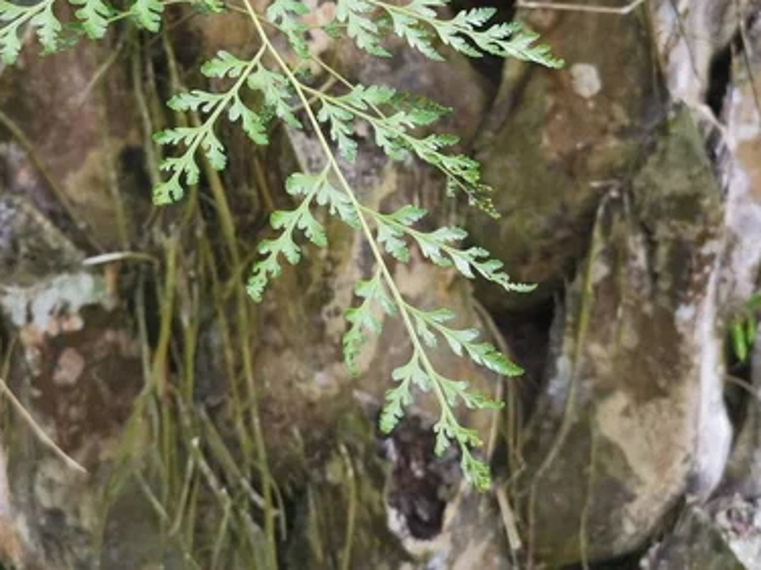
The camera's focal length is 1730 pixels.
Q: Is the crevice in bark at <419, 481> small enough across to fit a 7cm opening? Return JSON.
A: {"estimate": true}
